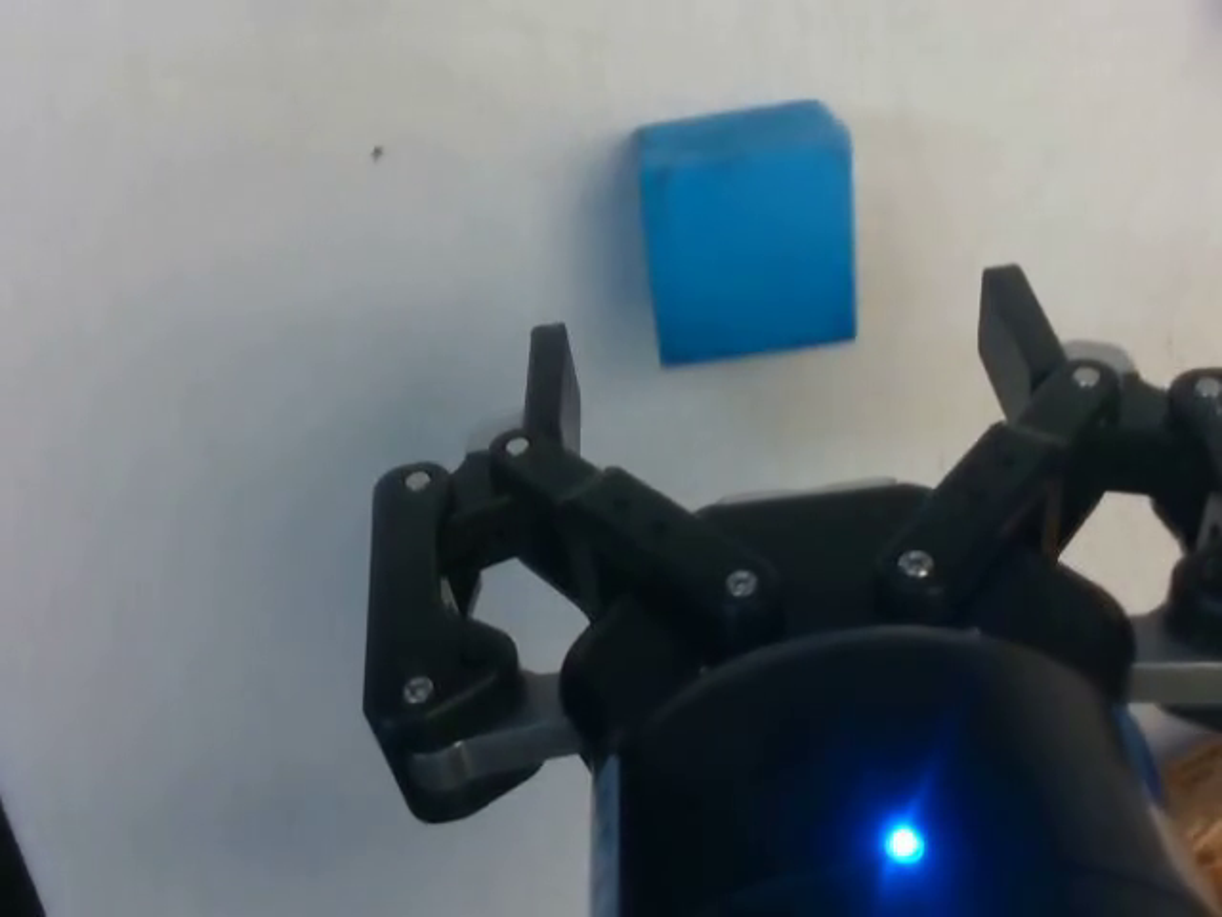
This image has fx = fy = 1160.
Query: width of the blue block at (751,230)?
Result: about 50 millimetres
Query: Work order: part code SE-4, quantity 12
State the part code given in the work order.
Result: The part code is SE-4.
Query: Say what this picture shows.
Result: The picture shows an open robot gripper near a block on a pale surface.
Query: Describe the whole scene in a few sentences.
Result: A black two-fingered robot gripper reaches in from the bottom of the view with its fingers open, and a bright blue light glows on its body. Ahead of it, a blue block rests on a plain whitish surface with a small dark speck off to the left. Part of a brownish object shows at the lower right edge.
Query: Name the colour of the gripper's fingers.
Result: Black
